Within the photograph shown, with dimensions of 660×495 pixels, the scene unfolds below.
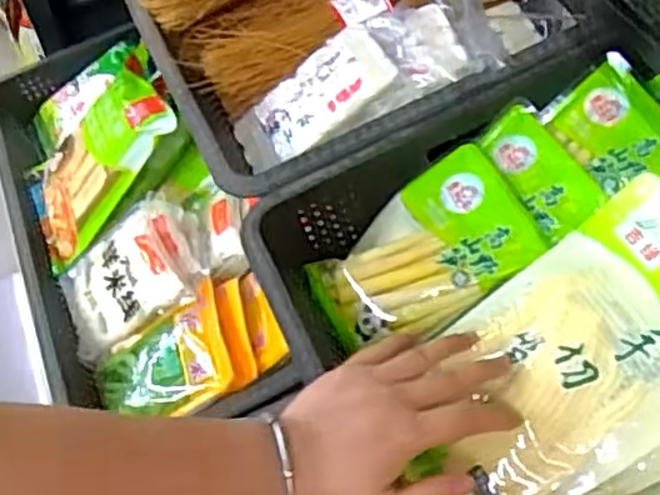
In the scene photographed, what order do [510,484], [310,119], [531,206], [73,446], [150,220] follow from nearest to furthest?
[73,446] → [510,484] → [531,206] → [310,119] → [150,220]

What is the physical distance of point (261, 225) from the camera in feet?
1.904

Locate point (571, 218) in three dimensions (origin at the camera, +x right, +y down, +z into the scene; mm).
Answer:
(180, -22, 548)

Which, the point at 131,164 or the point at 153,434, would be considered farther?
the point at 131,164

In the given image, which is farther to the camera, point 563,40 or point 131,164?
point 131,164

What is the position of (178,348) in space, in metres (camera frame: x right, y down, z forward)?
(-0.151, 0.100, 0.775)

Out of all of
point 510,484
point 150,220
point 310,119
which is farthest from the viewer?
point 150,220

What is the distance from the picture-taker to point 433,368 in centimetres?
48.2

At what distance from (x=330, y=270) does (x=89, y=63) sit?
59.7 centimetres

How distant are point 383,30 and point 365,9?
6.4cm

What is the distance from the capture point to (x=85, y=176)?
868 mm

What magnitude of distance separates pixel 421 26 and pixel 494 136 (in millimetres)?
126

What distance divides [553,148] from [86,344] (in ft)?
1.809

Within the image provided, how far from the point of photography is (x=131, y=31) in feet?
3.300

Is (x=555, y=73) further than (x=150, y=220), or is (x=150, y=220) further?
(x=150, y=220)

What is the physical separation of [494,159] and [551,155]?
45 mm

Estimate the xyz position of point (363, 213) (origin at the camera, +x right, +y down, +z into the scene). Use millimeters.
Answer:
(28, -29, 610)

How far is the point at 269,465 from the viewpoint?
0.421 meters

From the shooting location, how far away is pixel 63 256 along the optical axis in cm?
88.4

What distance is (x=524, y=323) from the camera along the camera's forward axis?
20.29 inches

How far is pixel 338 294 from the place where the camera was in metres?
0.594

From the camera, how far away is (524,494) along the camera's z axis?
47.8 cm

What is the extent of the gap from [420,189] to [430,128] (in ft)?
0.162
